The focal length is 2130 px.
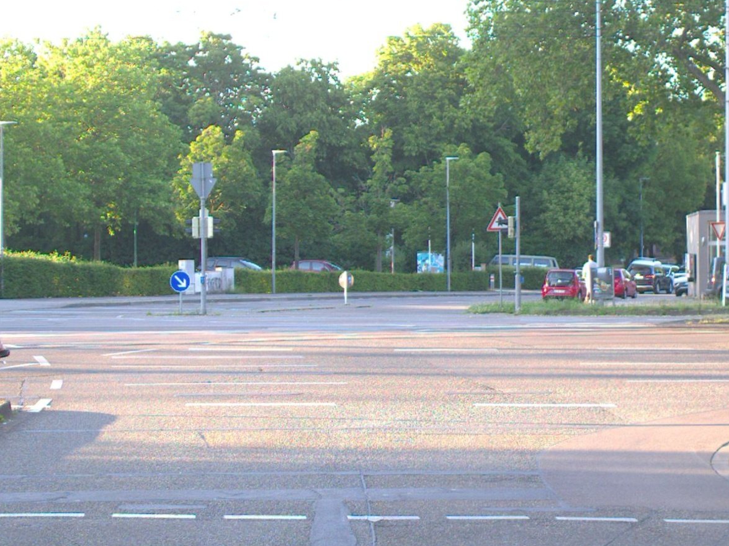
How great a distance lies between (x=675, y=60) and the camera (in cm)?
6141

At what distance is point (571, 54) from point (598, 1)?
2.41m

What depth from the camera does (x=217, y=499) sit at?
13.8m

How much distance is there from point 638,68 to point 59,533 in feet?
195

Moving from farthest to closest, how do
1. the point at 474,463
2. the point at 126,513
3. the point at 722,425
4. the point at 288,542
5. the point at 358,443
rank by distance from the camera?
the point at 722,425 > the point at 358,443 > the point at 474,463 > the point at 126,513 > the point at 288,542

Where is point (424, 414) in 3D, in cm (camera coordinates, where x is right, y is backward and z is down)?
(59, -2096, 139)

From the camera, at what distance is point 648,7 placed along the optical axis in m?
61.2

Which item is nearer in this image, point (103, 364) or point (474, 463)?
point (474, 463)

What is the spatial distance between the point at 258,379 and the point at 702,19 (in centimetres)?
3764

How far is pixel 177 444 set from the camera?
17832 millimetres

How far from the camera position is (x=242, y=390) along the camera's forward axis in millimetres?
23835

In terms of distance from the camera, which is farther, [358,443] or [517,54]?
[517,54]

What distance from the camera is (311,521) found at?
13.0 meters

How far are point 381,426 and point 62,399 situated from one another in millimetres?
4443

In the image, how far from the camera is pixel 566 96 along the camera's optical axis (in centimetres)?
7005

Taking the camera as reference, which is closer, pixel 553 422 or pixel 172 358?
pixel 553 422

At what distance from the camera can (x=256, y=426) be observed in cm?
1976

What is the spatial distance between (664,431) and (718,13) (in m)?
43.1

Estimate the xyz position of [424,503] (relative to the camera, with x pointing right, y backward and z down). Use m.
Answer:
(0.39, -13.82, 1.49)

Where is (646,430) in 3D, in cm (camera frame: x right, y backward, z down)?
(262, -1973, 145)

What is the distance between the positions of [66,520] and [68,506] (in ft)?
1.90

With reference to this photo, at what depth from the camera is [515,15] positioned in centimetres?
6343

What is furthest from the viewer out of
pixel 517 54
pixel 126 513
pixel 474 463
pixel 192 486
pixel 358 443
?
pixel 517 54
